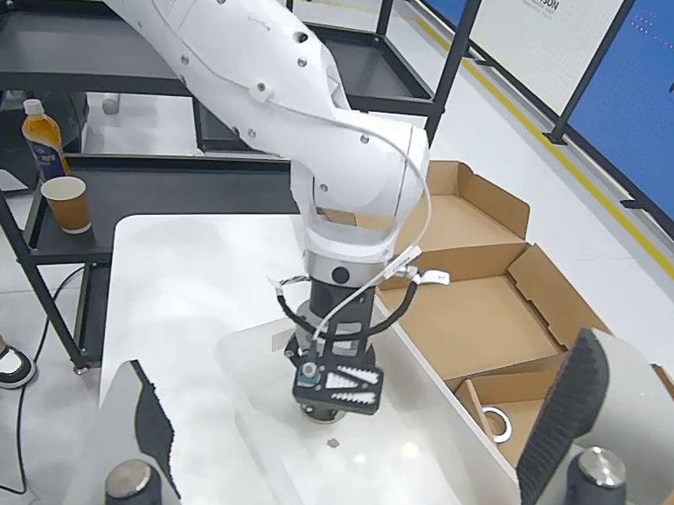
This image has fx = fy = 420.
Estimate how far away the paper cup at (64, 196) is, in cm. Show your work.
True size ≈ 10.8 cm
Edge pixels: (62, 176), (69, 232)
Size in pixels = √((69 - 62)² + (232 - 176)²) = 56 px
Depth = focal length · true size / size in pixels = 420 · 10.8 / 56 = 81.0 cm
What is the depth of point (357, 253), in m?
0.35
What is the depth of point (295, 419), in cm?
46.4
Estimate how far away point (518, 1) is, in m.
2.45
